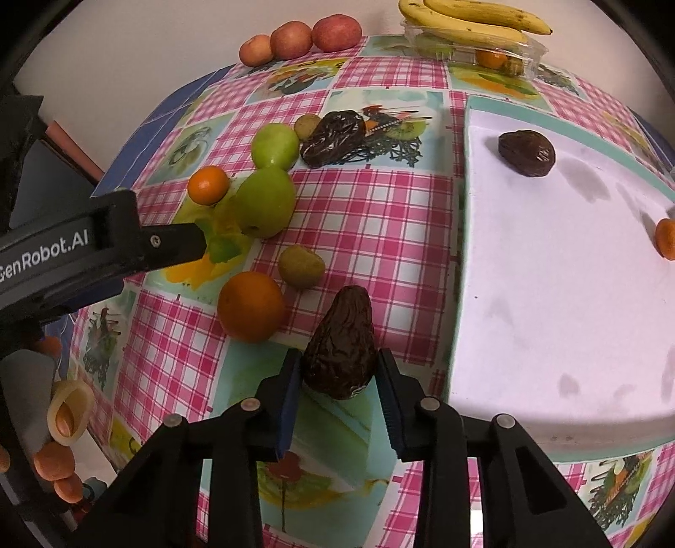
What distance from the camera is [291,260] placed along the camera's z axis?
130 millimetres

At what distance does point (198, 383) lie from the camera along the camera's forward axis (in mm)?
140

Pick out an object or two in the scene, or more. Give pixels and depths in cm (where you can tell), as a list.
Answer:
- table [379, 219]: 14.8 cm
- small mandarin [208, 185]: 16.9 cm
- clear plastic box [473, 49]
- small orange fruit [666, 238]
- white tray [549, 295]: 10.5 cm
- dark fruit [339, 353]: 10.0 cm

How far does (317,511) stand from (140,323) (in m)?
0.194

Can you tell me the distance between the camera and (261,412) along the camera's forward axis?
0.072m

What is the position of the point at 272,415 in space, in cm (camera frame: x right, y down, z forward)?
(-2.0, 3.9, 7.3)

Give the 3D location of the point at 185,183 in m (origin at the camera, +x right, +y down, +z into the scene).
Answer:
(-0.155, -0.110, 0.217)

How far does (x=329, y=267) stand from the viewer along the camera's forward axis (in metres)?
0.146

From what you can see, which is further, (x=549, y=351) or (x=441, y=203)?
(x=441, y=203)

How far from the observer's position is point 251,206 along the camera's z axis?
0.137m

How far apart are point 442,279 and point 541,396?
0.084 m

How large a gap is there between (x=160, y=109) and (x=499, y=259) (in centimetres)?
71.2

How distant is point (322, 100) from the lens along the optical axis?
0.674 feet

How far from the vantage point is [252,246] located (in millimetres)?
165

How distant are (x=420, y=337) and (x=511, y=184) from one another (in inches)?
4.64

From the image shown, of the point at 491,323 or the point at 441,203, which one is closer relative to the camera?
the point at 491,323

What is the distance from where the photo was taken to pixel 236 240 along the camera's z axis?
6.71 inches

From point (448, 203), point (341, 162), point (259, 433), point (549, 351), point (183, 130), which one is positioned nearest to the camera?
point (259, 433)
